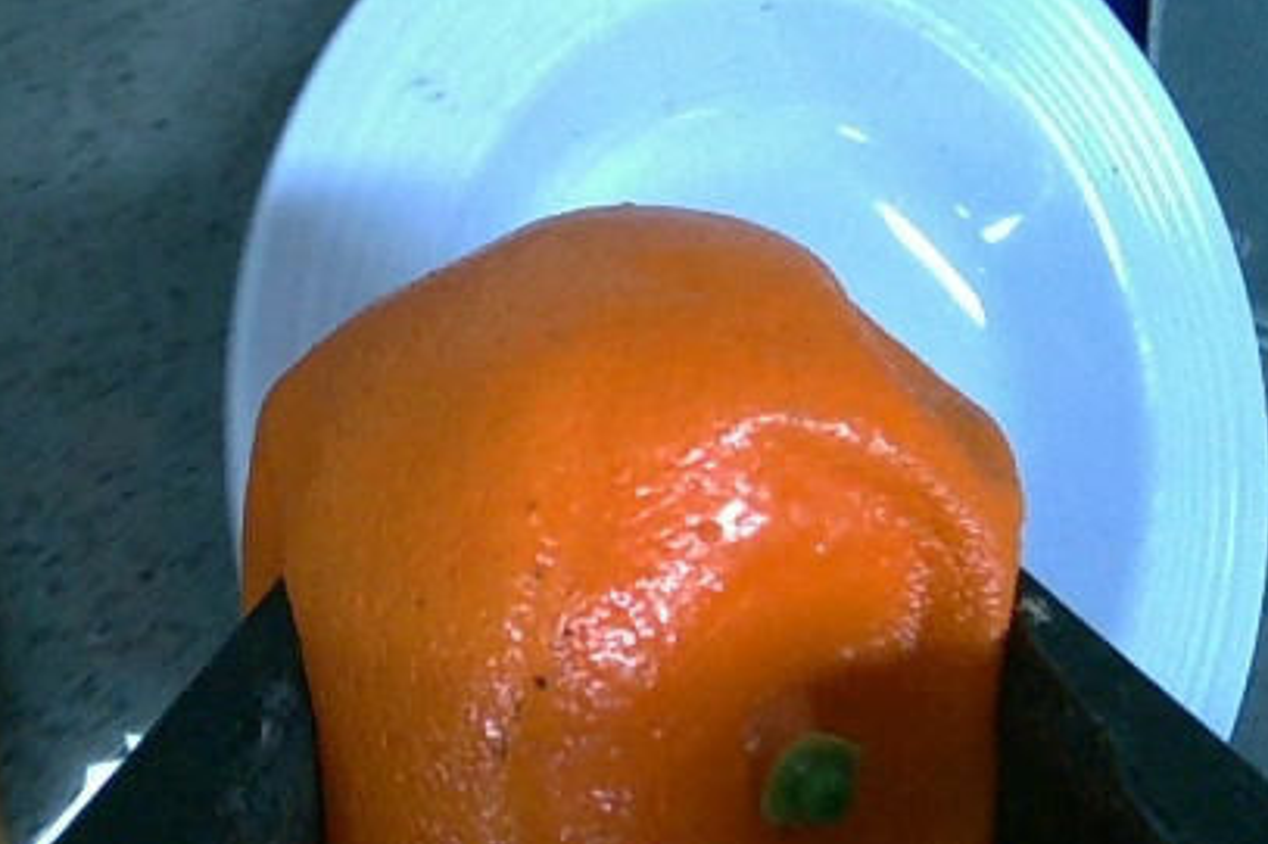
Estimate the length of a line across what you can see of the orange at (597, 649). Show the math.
Actual span ≈ 4.9 cm
Edges: (303, 649), (1001, 649)
Span in pixels = 1001 - 303 = 698 px
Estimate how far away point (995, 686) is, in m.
0.09
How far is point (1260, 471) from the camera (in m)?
0.27
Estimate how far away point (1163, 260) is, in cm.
26.0
